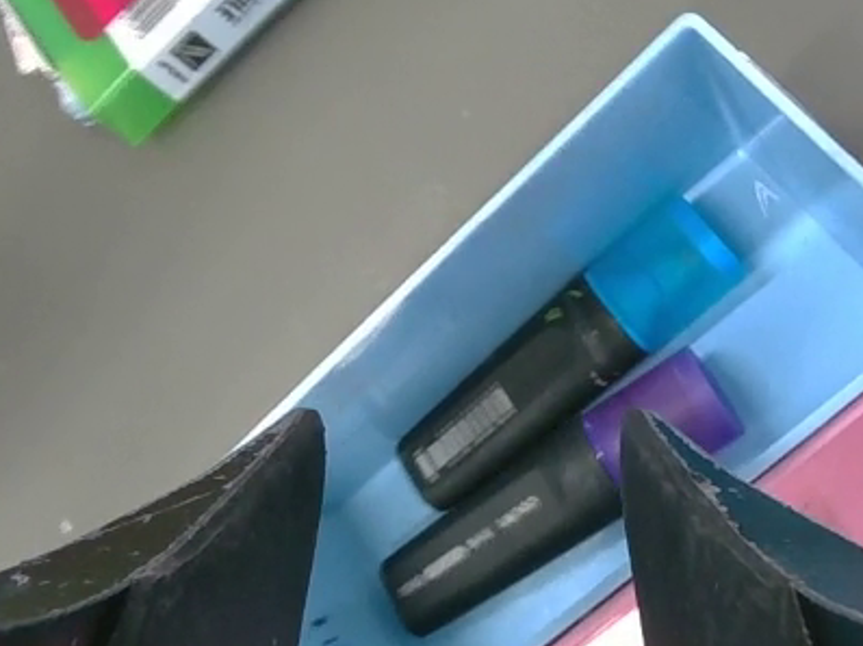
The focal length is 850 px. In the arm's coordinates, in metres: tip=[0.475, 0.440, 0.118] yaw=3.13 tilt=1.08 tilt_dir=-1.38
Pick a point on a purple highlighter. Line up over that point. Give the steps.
Purple highlighter: pixel (558, 495)
Where the gripper would land: (574, 437)
Error right in the picture ≈ -0.005 m
Error up in the picture ≈ -0.014 m
Picture right, in the arm's axes = (cos(yaw), sin(yaw)) = (cos(3.13), sin(3.13)) = (-1.000, 0.012)
Picture up, in the arm's axes = (-sin(yaw), cos(yaw)) = (-0.012, -1.000)
Move = error right * picture right + error up * picture up = -0.005 * (-1.000, 0.012) + (-0.014) * (-0.012, -1.000) = (0.005, 0.014) m
Goal = tip + move = (0.475, 0.440) + (0.005, 0.014) = (0.480, 0.454) m
Distance to move = sqrt(0.005^2 + 0.014^2) = 0.015 m
Lined up to begin with (within 0.02 m)? 0.015 < 0.02, so yes
